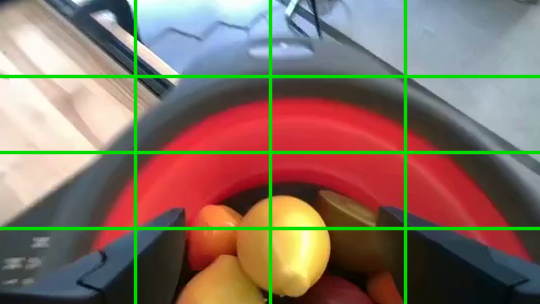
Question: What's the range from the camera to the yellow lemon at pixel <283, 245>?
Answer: ~131 millimetres

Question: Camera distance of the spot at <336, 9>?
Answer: ~1920 millimetres

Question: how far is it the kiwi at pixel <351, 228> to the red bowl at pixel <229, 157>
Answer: ~70 millimetres

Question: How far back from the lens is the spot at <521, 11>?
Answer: ~2129 millimetres

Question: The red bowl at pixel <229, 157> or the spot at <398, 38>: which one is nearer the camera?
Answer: the red bowl at pixel <229, 157>

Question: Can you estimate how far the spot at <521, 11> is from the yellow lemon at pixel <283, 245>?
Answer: ~2706 millimetres

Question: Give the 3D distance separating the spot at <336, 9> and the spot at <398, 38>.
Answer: ~390 millimetres

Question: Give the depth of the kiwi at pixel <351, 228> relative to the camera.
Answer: ~162 millimetres

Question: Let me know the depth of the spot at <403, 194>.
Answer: ~174 millimetres

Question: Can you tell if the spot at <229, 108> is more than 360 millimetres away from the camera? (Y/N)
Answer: N

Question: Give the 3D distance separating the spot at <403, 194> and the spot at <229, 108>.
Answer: ~102 millimetres

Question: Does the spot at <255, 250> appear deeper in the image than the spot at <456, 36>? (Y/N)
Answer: N

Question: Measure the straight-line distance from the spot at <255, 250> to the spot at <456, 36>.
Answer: ~2192 millimetres

